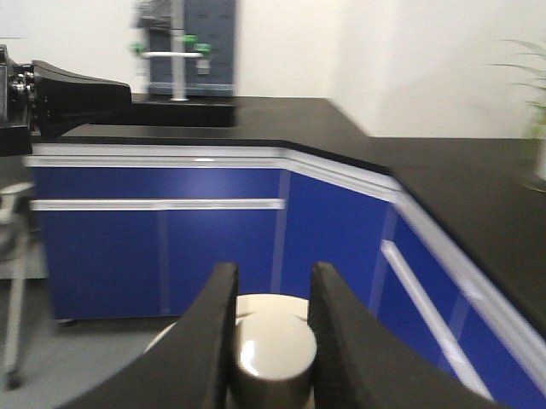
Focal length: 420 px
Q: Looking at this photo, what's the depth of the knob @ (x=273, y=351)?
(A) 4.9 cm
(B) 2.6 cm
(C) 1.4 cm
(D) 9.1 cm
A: D
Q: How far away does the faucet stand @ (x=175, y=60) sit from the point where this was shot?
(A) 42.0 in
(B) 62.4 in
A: B
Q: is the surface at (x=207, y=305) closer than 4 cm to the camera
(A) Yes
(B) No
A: B
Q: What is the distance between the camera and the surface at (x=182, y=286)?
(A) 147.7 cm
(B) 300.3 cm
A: A
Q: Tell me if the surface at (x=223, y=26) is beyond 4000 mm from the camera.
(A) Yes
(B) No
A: B
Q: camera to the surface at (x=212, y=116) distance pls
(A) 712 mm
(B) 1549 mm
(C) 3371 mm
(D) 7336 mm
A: B
